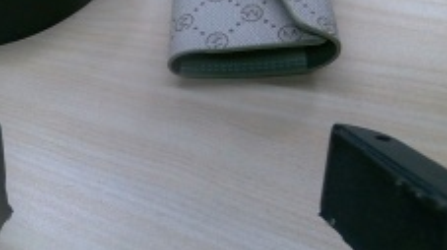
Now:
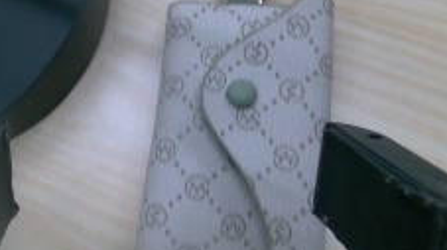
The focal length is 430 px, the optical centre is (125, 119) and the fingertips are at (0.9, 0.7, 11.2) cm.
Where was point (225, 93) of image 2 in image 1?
out of view
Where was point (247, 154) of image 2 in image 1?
out of view
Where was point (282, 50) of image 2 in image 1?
out of view
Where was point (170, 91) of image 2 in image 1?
out of view
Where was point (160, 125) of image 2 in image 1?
out of view
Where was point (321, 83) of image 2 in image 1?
out of view
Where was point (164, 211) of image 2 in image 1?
[190, 16]
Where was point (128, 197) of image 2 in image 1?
[158, 45]
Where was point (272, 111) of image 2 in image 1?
out of view
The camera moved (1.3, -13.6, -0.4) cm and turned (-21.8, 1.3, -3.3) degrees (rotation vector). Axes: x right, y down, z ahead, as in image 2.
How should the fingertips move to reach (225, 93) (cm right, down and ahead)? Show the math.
In image 1: out of view, so can't triangulate
Depth ≈ 15.0 cm
Right of the camera = (x − centre x) × depth / focal length = (225 − 125) × 15.0 / 430 = 3.5 cm
Down from the camera = (y − centre y) × depth / focal length = (93 − 119) × 15.0 / 430 = -0.9 cm
From the fingertips = (right, down, depth) − fingertips = (3.5, -0.9, 15.0) − (0.9, 0.7, 11.2) = (2.6, -1.6, 3.8) cm
Would the fingertips close on that exact spot? no
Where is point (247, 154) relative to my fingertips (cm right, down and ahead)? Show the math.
In image 1: out of view, so can't triangulate
Depth ≈ 14.3 cm
Right of the camera = (x − centre x) × depth / focal length = (247 − 125) × 14.3 / 430 = 4.1 cm
Down from the camera = (y − centre y) × depth / focal length = (154 − 119) × 14.3 / 430 = 1.2 cm
From the fingertips = (right, down, depth) − fingertips = (4.1, 1.2, 14.3) − (0.9, 0.7, 11.2) = (3.2, 0.5, 3.1) cm
Would the fingertips close on that exact spot? no
